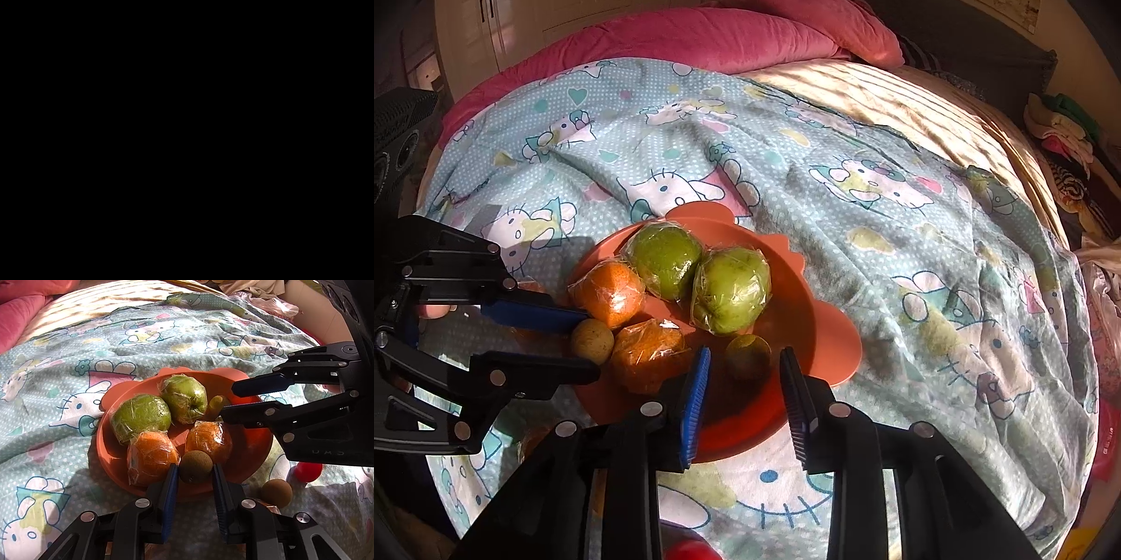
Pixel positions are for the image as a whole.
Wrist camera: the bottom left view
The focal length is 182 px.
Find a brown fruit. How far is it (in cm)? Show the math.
Position in the image: (196, 466)
Endpoints: (179, 467), (212, 467)
Size in the image = 212 − 179 = 33 px
Real size ≈ 2.2 cm
Depth = focal length × real size ÷ size in the image = 182 × 2.2 ÷ 33 = 12.1 cm
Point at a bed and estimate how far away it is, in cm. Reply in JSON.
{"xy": [164, 335], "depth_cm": 27.0}
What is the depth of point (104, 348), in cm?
23.7
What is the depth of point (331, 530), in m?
0.115
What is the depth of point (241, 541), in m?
0.066
